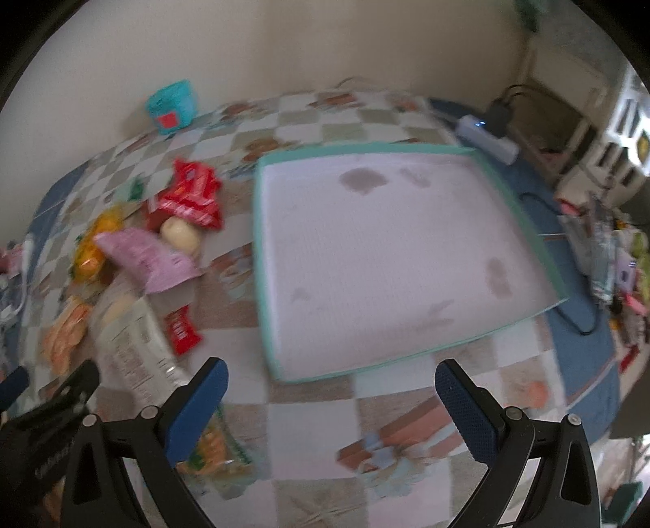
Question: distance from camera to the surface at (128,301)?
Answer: about 16.1 centimetres

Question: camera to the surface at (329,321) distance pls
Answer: about 19.7 centimetres

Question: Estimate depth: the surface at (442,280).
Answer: about 21.3 centimetres

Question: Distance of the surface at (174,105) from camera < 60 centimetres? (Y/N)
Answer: Y

